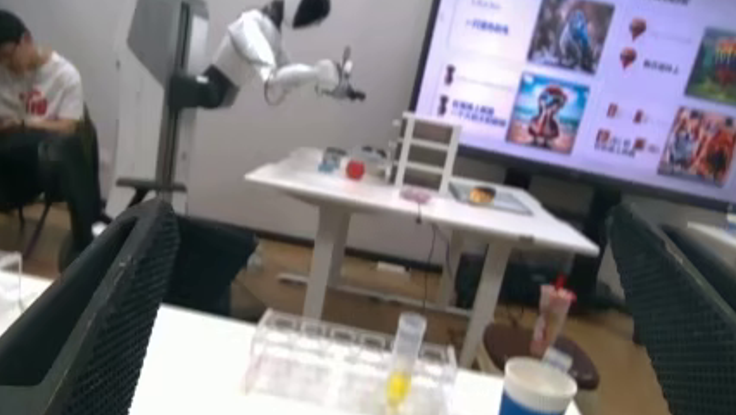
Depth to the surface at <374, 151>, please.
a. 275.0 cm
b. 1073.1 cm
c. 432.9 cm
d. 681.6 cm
a. 275.0 cm
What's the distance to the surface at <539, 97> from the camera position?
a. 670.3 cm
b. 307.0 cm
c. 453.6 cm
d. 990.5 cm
b. 307.0 cm
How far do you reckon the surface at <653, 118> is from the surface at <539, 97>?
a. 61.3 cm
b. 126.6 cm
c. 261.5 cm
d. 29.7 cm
a. 61.3 cm
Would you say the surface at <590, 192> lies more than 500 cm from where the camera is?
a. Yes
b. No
b. No
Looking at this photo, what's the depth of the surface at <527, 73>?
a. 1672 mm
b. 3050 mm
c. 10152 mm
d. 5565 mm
b. 3050 mm
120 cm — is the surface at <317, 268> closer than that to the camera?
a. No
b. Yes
a. No
